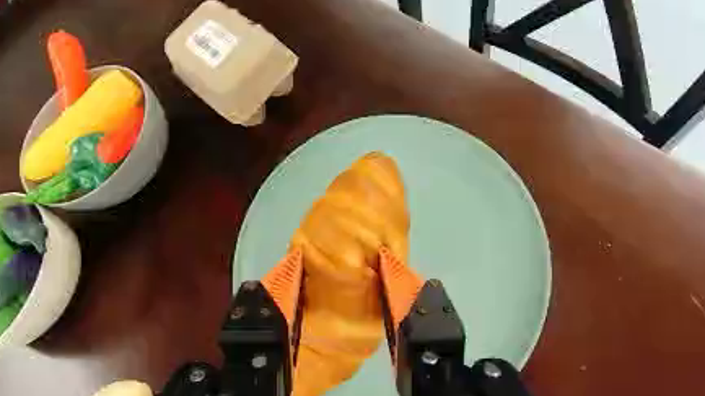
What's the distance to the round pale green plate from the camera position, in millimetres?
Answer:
305
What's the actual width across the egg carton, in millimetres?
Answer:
96
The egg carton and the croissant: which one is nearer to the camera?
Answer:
croissant
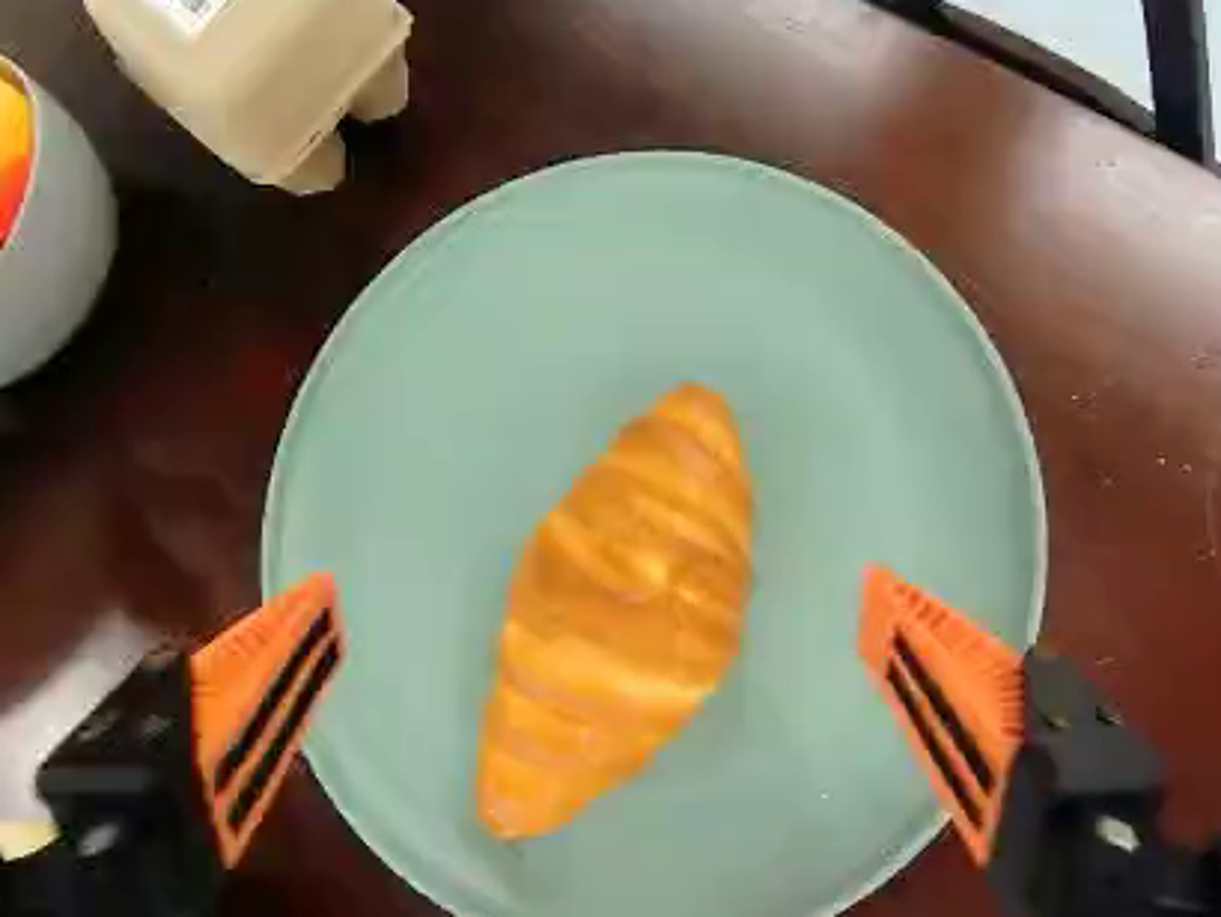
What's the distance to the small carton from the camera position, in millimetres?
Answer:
267
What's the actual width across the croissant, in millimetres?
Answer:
66
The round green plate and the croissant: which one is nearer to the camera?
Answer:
croissant
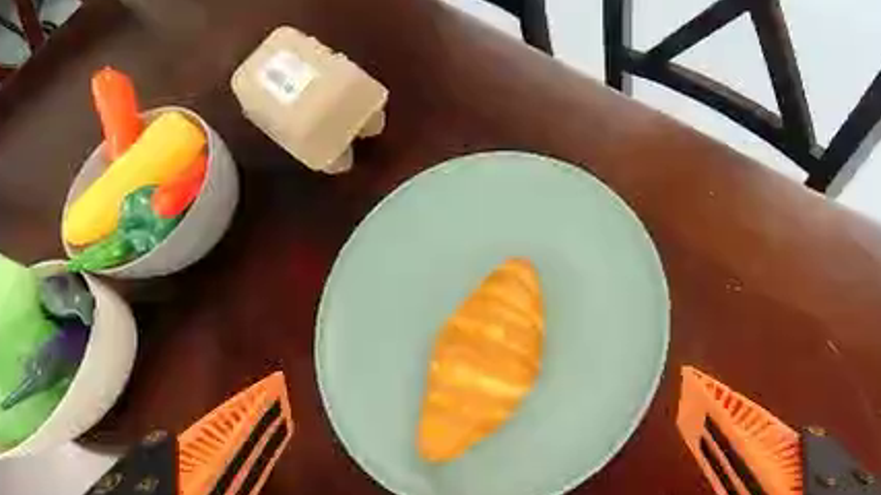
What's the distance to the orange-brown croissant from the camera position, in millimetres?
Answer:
302
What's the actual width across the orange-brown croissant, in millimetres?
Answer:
68
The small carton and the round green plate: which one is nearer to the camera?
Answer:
round green plate
